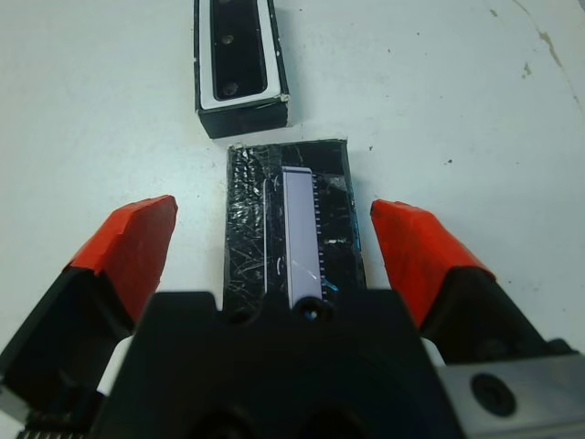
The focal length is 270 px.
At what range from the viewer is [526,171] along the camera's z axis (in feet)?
0.425

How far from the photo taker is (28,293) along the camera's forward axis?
0.492 feet

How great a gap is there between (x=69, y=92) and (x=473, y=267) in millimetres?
258

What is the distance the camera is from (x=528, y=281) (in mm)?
115

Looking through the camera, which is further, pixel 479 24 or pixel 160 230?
pixel 479 24

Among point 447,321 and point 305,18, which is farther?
point 305,18

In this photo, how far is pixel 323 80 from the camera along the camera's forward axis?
0.163 metres

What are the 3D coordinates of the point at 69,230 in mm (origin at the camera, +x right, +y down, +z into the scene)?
(-119, 0, 158)

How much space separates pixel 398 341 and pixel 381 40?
0.184 m

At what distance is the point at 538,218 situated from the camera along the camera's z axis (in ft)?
0.401

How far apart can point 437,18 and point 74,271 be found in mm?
226

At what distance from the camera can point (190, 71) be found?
0.598 feet

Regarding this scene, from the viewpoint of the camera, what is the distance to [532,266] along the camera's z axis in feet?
0.383

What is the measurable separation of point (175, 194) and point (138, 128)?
5.7 cm

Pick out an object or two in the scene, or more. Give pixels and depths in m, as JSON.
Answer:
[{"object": "lid", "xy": [291, 220], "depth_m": 0.110}]

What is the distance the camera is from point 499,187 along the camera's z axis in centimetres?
12.9

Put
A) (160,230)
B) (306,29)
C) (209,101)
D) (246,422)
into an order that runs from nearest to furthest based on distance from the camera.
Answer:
(246,422)
(160,230)
(209,101)
(306,29)

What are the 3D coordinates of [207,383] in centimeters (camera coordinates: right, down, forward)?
(-1.1, 2.5, 4.4)
